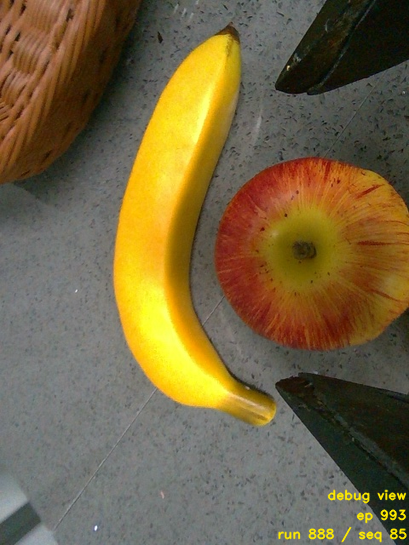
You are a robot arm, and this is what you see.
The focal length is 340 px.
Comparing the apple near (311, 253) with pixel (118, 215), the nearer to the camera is the apple near (311, 253).
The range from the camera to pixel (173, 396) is 18cm.
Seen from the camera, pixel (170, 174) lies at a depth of 16cm.
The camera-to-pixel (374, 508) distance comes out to 6cm.
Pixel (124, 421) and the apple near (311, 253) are 19cm apart.
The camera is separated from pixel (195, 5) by 19cm.
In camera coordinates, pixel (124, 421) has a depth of 23cm.
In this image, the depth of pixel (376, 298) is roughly 10cm.
